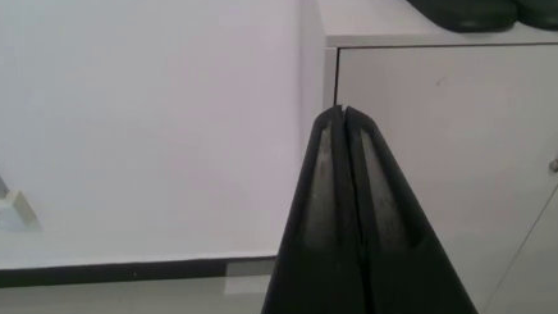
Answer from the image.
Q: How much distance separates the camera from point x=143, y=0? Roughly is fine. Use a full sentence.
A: Point x=143, y=0 lies at roughly 624 mm from the camera.
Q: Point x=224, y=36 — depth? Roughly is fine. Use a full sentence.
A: The depth at point x=224, y=36 is 659 mm.
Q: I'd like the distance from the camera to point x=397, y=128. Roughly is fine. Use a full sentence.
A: The camera is separated from point x=397, y=128 by 398 mm.
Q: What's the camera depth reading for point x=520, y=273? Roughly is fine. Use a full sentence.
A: Point x=520, y=273 has a depth from the camera of 611 mm.
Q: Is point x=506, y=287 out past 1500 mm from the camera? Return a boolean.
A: false
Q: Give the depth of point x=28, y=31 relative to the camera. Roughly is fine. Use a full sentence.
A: Point x=28, y=31 has a depth from the camera of 650 mm.
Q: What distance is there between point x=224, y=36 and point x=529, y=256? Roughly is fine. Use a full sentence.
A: A string stretched from point x=224, y=36 to point x=529, y=256 would measure 565 mm.
